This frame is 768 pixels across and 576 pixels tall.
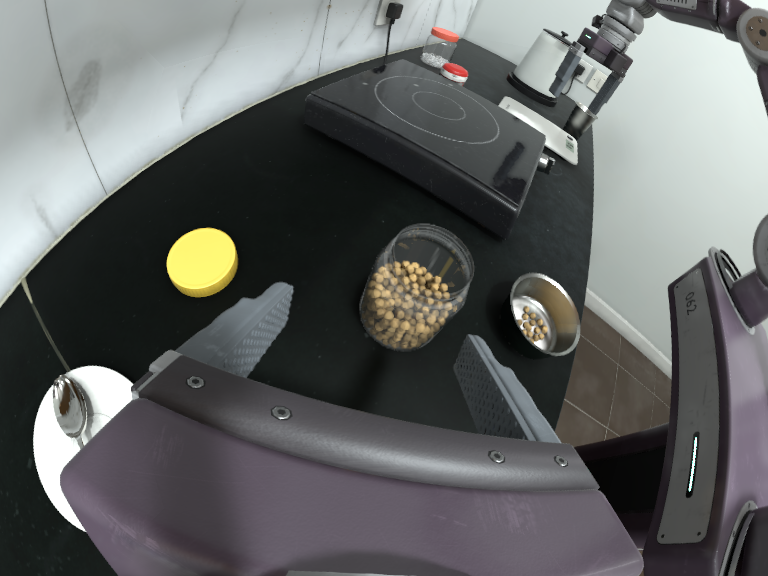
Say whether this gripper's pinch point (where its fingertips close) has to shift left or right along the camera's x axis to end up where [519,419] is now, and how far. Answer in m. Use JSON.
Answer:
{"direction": "right", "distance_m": 0.054}

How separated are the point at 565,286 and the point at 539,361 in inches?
5.36

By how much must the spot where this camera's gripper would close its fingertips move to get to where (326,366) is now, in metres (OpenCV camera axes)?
(-0.047, 0.046, 0.095)

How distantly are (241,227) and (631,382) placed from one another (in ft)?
6.636

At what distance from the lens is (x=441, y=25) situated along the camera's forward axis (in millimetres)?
815

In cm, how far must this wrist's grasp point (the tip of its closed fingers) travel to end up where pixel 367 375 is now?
11.4

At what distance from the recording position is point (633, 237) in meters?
1.212

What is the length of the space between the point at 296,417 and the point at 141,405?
3.3cm

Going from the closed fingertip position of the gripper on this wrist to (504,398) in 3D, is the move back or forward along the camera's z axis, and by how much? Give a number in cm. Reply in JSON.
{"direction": "back", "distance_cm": 6.4}

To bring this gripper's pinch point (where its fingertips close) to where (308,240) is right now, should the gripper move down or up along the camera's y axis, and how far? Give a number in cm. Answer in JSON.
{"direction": "up", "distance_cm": 7.5}

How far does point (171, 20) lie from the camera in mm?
226

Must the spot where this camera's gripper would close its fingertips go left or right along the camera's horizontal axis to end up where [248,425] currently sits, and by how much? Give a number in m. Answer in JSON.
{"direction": "left", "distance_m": 0.022}

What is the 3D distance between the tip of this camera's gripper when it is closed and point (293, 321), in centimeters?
13.5

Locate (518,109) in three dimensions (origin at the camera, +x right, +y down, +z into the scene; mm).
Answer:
(327, -434, 662)

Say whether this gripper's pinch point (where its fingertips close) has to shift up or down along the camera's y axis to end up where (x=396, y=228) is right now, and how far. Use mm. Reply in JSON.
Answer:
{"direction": "up", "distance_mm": 94}

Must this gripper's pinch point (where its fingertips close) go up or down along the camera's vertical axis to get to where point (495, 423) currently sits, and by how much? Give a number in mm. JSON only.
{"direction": "down", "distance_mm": 32}

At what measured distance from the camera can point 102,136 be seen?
249 millimetres

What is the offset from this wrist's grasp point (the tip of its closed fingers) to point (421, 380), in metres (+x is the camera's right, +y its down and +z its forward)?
(0.039, 0.062, 0.109)

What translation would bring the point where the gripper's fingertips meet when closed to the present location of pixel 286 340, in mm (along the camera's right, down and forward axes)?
(-84, 24, 98)

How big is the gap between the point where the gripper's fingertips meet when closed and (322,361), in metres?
0.116
